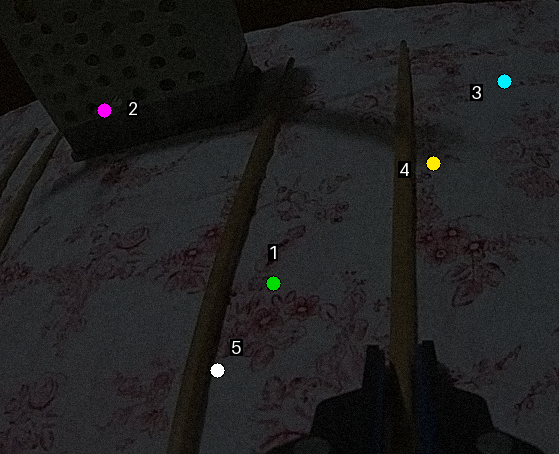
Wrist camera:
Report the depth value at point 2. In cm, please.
Approx. 25.9 cm.
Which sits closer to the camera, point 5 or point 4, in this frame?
Point 5.
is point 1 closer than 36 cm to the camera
Yes.
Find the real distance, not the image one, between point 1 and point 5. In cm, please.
Approx. 3.8 cm.
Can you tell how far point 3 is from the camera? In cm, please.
Approx. 21.6 cm.
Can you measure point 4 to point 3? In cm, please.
Approx. 8.0 cm.
